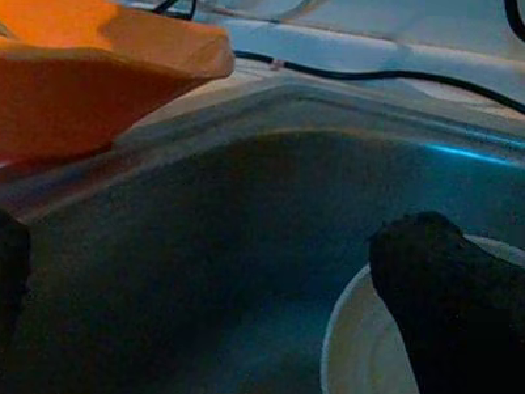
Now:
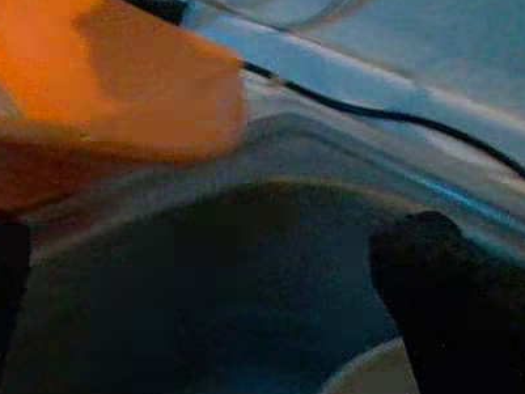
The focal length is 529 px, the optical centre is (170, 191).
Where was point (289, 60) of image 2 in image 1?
[287, 46]
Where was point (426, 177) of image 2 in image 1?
[412, 115]
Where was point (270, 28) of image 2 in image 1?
[266, 22]
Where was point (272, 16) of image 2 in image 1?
[266, 12]
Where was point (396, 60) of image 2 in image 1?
[377, 28]
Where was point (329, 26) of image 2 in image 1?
[315, 10]
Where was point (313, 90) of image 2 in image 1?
[310, 67]
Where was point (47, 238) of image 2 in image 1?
[98, 175]
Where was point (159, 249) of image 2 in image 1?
[186, 189]
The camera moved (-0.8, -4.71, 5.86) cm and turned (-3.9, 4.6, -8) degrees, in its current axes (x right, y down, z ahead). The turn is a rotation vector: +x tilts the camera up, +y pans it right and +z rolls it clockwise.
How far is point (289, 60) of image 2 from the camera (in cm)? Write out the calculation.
Match in image 1: (287, 46)
Lens distortion: small
Without the rotation = (287, 46) rotated by (3.9, -4.6, 8) degrees = (267, 24)
Disparity in y = 24 - 60 = -36 px
Pixels from centre = 24 - 191 = -167 px
Depth = (focal length × move down - pixels from centre × move ahead) / disparity = (529 × (-4.71) - (-167) × 5.86) / (-36) = (-2491.59 - (-978.62)) / (-36) = -1512.97 / (-36) = 42.0 cm
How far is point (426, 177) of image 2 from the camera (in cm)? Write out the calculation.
Match in image 1: (412, 115)
Lens distortion: small
Without the rotation = (412, 115) rotated by (3.9, -4.6, 8) degrees = (375, 112)
Disparity in y = 112 - 177 = -65 px
Pixels from centre = 112 - 191 = -79 px
Depth = (focal length × move down - pixels from centre × move ahead) / disparity = (529 × (-4.71) - (-79) × 5.86) / (-65) = (-2491.59 - (-462.94)) / (-65) = -2028.65 / (-65) = 31.2 cm
